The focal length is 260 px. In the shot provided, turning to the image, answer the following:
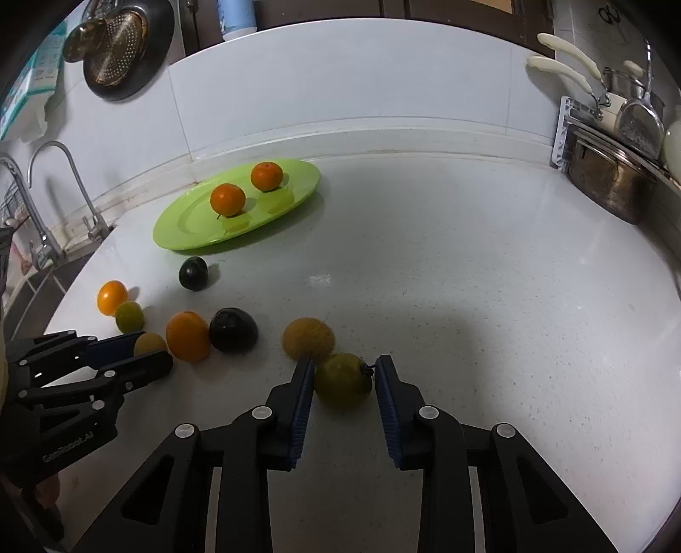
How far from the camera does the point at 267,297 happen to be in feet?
0.60

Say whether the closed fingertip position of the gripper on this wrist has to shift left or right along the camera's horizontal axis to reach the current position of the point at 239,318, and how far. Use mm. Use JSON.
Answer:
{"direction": "left", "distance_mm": 61}

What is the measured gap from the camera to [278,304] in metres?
0.18

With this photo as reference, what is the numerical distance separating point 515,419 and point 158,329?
25.0 centimetres

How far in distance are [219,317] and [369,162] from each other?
321 mm

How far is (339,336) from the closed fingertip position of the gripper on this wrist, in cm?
2.8

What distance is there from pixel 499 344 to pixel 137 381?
21.6 centimetres

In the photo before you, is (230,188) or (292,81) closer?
(230,188)

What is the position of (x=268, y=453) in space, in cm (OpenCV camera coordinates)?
(-2.2, 4.6, 6.3)

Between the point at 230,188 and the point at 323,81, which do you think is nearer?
the point at 230,188

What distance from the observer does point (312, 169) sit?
0.30m

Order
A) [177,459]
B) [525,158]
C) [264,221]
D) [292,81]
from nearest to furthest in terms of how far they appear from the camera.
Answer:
1. [177,459]
2. [264,221]
3. [292,81]
4. [525,158]

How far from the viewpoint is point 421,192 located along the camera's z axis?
0.915ft

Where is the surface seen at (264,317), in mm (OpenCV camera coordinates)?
(-54, 17, 170)

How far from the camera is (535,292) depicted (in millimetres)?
164

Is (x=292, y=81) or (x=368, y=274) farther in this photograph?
(x=292, y=81)

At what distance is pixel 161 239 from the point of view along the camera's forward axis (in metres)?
0.24

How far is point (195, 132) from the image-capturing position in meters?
0.34

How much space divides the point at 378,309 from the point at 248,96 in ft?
1.30

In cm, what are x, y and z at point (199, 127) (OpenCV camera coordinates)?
(-25.0, -28.4, 33.6)

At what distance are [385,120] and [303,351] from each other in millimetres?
396

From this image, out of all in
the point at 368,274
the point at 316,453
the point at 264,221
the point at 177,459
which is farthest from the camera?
the point at 264,221

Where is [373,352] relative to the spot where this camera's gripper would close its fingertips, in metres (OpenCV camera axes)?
(0.016, -0.002, 0.017)

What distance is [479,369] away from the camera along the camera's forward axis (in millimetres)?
131

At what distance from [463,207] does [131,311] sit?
331 mm

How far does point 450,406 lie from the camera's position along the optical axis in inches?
4.67

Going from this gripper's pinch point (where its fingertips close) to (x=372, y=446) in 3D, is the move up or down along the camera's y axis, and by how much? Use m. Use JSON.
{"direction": "down", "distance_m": 0.037}
